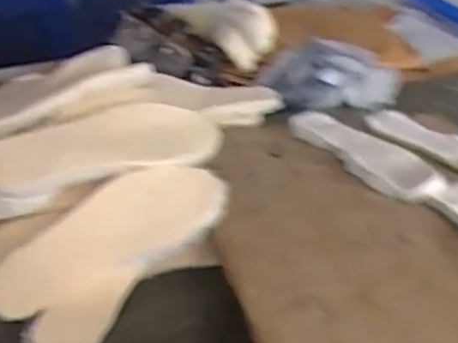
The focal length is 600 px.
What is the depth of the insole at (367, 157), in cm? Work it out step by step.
Edge pixels: (289, 119), (438, 193)
True size ≈ 25.0 cm
Apparent size = √((438 − 289)² + (193 − 119)²) = 166 px
Depth = focal length × true size ÷ apparent size = 600 × 25.0 ÷ 166 = 90.4 cm
